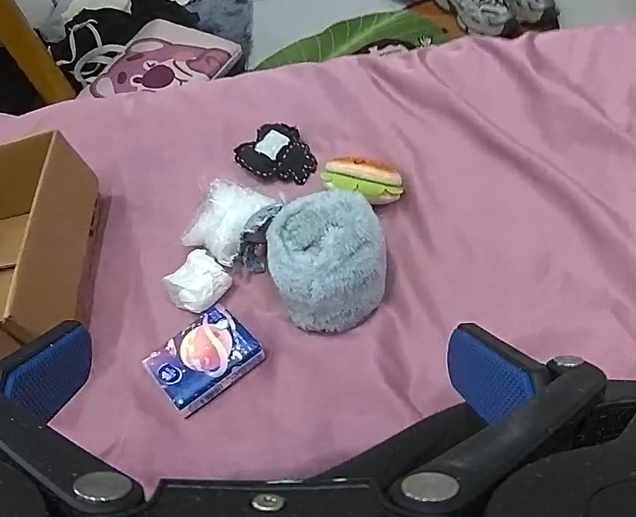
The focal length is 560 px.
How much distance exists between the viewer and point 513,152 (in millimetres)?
395

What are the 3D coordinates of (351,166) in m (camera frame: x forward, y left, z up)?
(0.395, -0.024, 0.066)

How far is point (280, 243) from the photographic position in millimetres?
355

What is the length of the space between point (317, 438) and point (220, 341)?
0.301ft

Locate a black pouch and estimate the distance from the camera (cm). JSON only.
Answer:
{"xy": [276, 155], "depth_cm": 44.6}

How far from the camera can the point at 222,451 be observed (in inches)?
13.19

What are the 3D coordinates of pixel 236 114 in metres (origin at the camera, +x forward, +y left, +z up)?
(0.499, 0.075, 0.133)

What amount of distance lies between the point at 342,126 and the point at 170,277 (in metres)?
0.192

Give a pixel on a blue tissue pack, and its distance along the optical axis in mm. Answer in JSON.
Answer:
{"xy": [205, 361], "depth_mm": 358}

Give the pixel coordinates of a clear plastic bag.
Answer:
(226, 219)

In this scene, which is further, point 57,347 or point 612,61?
point 612,61

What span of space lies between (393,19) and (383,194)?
0.938 metres

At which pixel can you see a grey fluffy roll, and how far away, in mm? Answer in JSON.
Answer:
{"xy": [327, 271], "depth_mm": 332}

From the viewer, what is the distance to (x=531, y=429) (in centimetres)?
7.3

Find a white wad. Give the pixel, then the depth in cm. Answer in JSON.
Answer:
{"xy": [200, 280], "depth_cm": 38.8}

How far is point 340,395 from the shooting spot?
1.128 ft

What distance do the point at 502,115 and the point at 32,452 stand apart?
425mm

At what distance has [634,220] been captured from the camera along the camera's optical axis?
1.115ft

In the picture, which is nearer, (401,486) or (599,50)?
(401,486)

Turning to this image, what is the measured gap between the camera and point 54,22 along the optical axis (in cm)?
152.9

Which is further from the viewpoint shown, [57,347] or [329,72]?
[329,72]

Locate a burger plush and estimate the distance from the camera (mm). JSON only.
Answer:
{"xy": [362, 179], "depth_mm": 392}

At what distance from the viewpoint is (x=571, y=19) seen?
3.544ft
